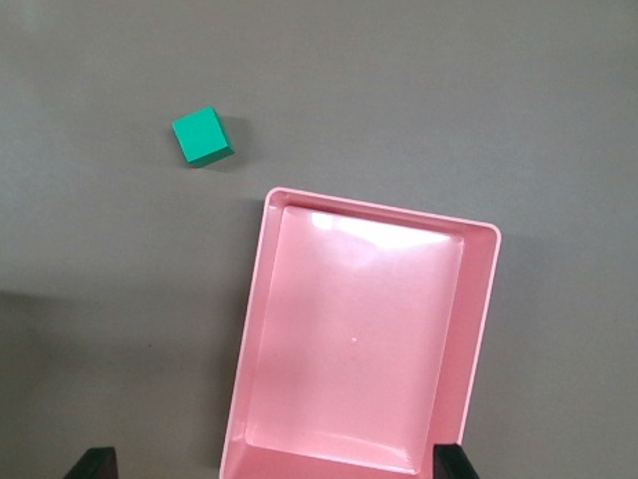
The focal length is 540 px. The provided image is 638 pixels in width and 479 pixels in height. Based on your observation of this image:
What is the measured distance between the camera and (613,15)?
0.632 meters

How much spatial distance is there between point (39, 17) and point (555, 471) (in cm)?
83.2

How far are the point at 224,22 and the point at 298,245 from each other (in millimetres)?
279

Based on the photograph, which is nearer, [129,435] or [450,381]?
[450,381]

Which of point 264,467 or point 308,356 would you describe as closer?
point 264,467

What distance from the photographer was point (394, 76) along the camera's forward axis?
0.637m

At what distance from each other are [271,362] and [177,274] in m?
0.156

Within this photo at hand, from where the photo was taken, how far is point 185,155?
1.954 feet

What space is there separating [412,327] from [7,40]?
1.968ft

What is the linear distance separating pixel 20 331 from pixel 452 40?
63.1cm

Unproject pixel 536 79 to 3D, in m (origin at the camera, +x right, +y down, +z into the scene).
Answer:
(0.255, -0.188, 0.635)

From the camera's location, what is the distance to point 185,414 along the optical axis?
64.6cm

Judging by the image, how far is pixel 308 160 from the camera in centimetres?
64.0

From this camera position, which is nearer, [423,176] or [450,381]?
[450,381]

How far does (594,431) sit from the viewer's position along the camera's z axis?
637 millimetres

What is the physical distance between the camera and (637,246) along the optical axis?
63.4cm

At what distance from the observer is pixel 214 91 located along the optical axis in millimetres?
642

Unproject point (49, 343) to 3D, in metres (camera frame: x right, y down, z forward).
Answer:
(-0.334, 0.128, 0.648)

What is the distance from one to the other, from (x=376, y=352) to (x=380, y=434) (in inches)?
3.96

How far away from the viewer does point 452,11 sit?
25.02 inches

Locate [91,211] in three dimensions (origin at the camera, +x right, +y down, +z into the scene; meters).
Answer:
(-0.276, -0.033, 0.646)
